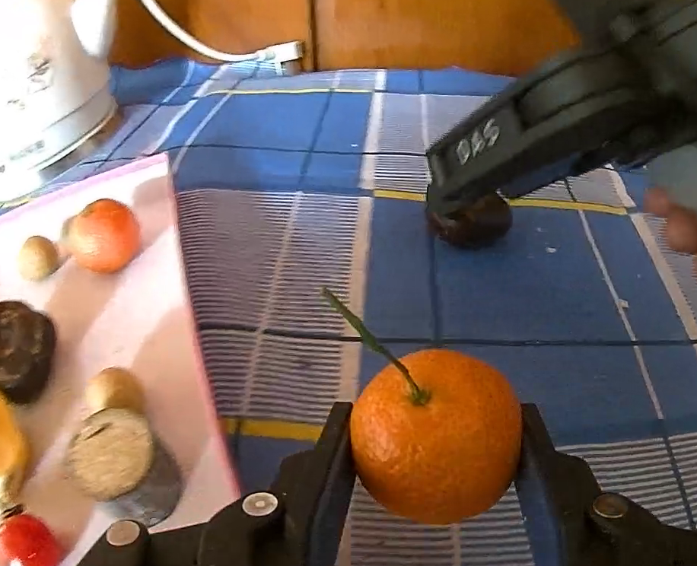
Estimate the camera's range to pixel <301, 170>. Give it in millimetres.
About 295 millimetres
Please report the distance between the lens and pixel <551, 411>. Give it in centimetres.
About 16.9 centimetres
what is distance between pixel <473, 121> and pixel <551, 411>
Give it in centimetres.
About 11.6 centimetres
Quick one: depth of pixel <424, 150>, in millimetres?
About 312 millimetres
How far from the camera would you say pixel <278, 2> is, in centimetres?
About 40.7 centimetres
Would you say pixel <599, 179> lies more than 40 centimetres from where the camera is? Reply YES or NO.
NO
